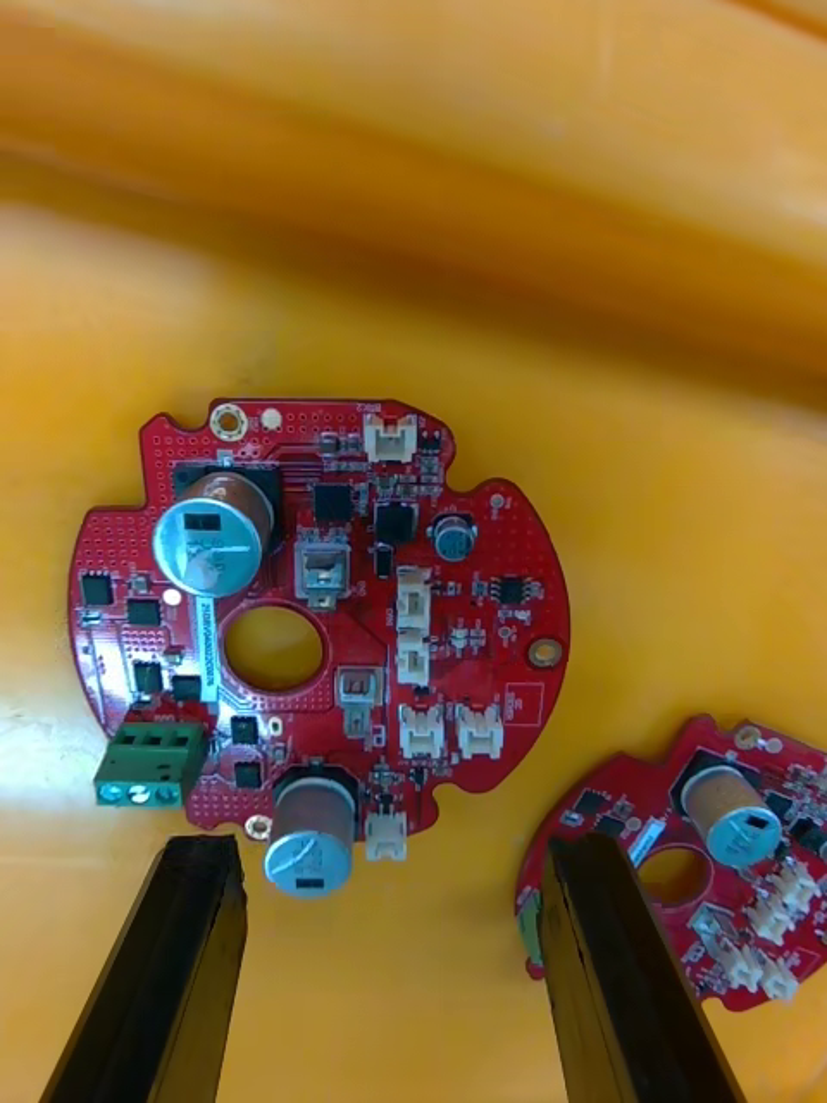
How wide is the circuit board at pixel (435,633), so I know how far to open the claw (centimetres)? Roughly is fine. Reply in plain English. 9 centimetres wide.
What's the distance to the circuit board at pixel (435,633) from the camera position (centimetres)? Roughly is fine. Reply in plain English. 12 centimetres.
